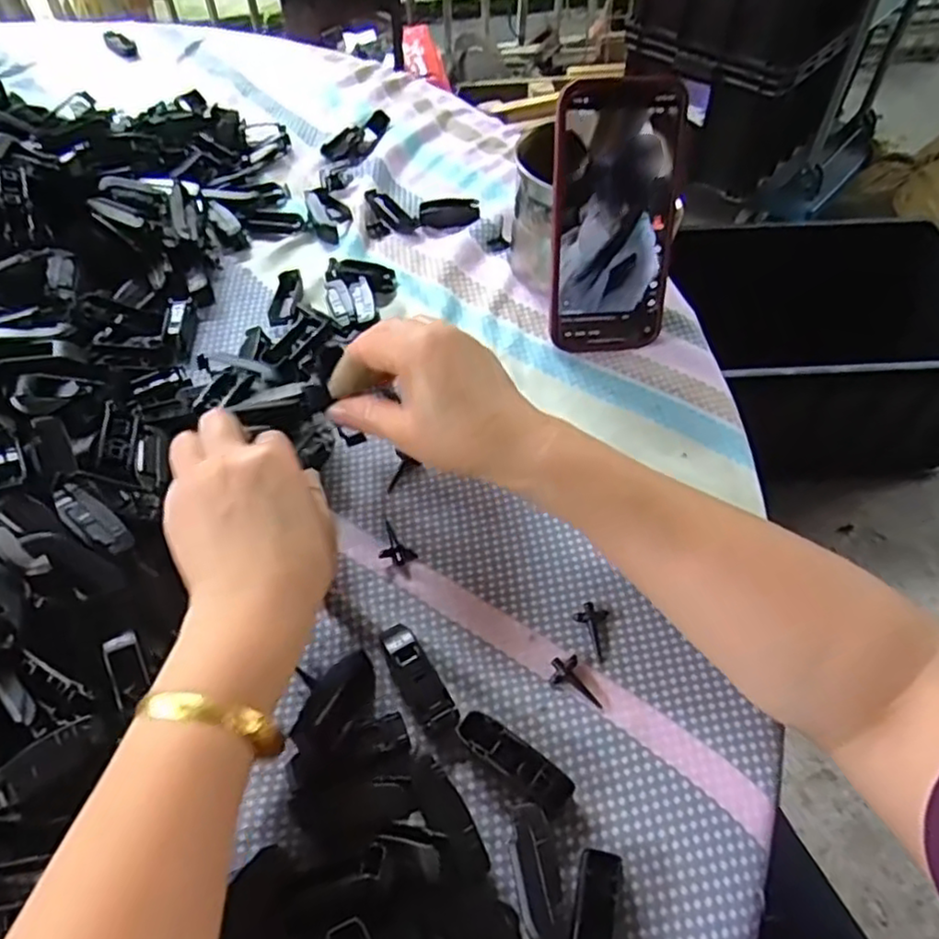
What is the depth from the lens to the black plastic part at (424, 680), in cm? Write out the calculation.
Edges: (387, 630), (446, 731)
True size across the view: about 5.6 cm
Apparent size = sqrt((446 - 387)^2 + (731 - 630)^2) = 117 px
Focal length: about 680 px
Distance = focal length * true size / apparent size = 680 * 5.6 / 117 = 32.5 cm
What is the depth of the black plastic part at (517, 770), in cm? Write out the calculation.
Edges: (463, 718), (566, 802)
True size across the view: about 6.0 cm
Apparent size = sqrt((566 - 463)^2 + (802 - 718)^2) = 133 px
Distance = focal length * true size / apparent size = 680 * 6.0 / 133 = 30.7 cm
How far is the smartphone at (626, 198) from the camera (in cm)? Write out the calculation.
Edges: (622, 76), (613, 350)
True size across the view: about 17.2 cm
Apparent size = sqrt((622 - 613)^2 + (350 - 76)^2) = 274 px
Distance = focal length * true size / apparent size = 680 * 17.2 / 274 = 42.7 cm
